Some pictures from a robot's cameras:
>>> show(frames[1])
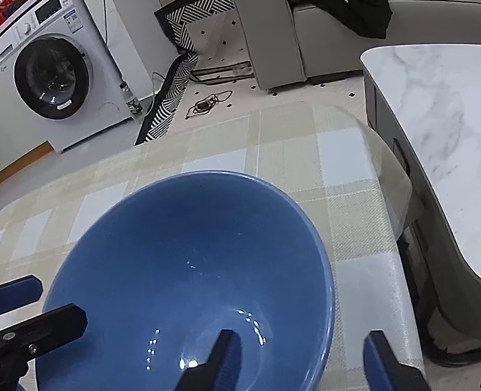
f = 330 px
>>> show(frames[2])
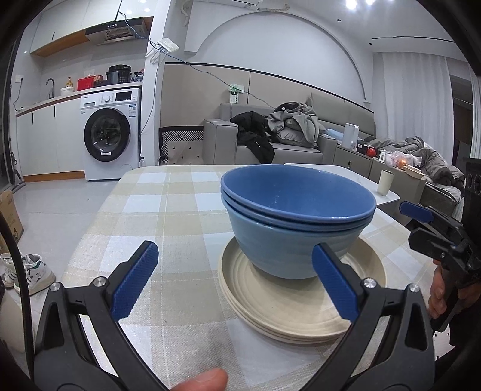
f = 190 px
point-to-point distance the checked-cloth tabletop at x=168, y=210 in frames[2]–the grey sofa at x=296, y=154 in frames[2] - 1990 millimetres
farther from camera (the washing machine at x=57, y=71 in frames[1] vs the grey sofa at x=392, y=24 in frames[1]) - the washing machine
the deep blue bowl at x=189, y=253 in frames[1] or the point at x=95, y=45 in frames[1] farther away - the point at x=95, y=45 in frames[1]
